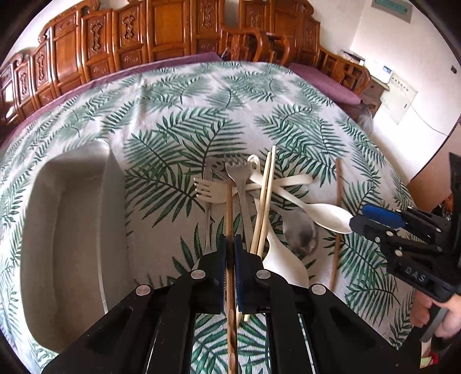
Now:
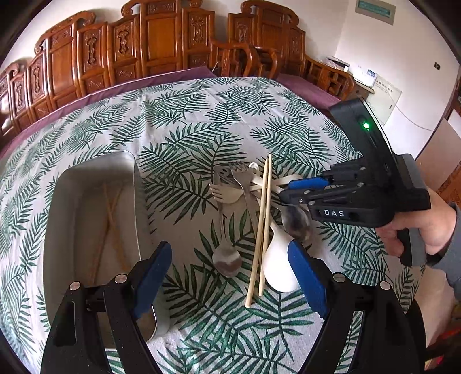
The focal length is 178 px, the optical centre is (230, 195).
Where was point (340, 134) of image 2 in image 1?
[356, 128]
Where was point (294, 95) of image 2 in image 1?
[306, 83]
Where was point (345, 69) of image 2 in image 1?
[360, 63]
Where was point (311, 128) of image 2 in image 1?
[324, 119]
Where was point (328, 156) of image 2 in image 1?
[342, 153]
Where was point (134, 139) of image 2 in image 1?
[124, 127]
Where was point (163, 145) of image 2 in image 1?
[153, 133]
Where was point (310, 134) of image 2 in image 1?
[323, 126]
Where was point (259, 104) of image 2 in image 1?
[267, 90]
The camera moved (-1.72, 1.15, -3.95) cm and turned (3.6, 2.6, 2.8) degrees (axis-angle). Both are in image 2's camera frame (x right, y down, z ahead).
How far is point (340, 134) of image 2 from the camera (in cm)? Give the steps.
Match in image 1: (356, 128)
Lens distortion: too large to triangulate
Estimated depth ≈ 39.0 cm
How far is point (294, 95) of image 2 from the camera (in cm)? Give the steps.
Match in image 1: (306, 83)
Lens distortion: too large to triangulate
Estimated depth ≈ 50.7 cm
